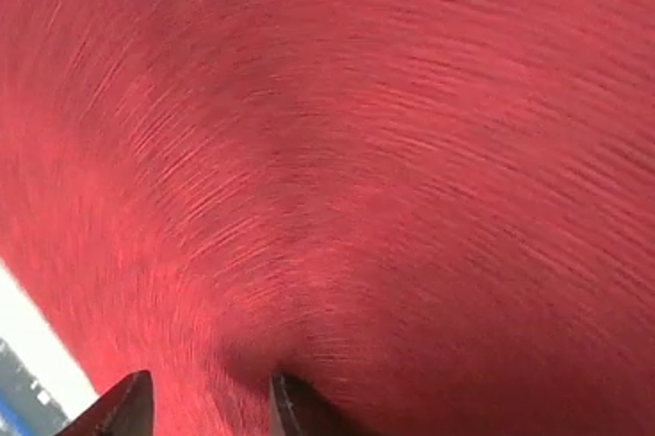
| measured fingertip distance to the red cloth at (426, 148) | 0.075 m |
